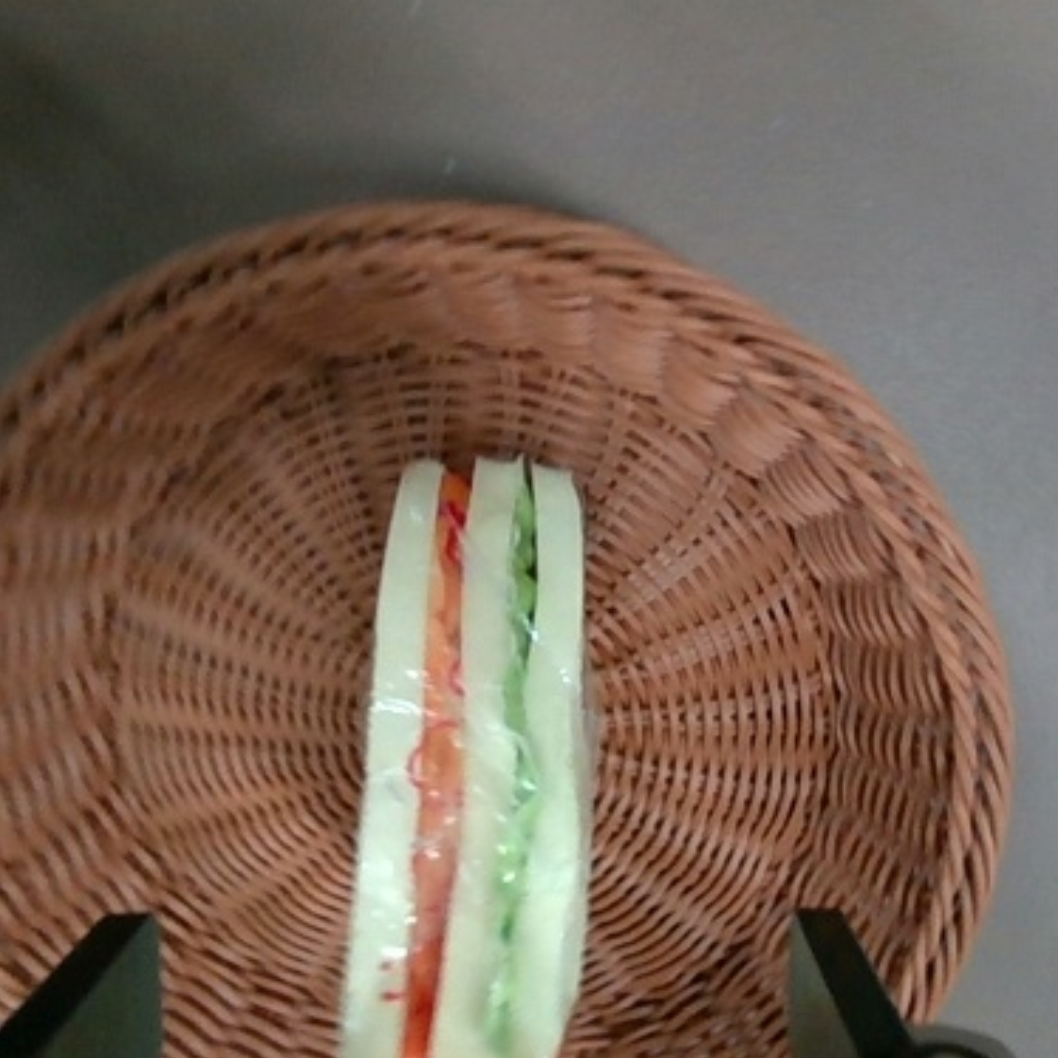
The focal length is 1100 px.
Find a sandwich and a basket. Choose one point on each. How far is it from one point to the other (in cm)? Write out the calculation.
Sandwich: at (471, 787), depth: about 24.5 cm
Basket: at (844, 533), depth: about 28.3 cm
Gap in the image plane: about 10.6 cm
Depth gap = 28.3 - 24.5 = 3.8 cm
Distance = sqrt(gap in the image plane^2 + depth gap^2) = sqrt(10.6^2 + 3.8^2) = 11.3 cm
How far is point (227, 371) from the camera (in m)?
0.292
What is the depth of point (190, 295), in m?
0.257
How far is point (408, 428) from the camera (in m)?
0.304
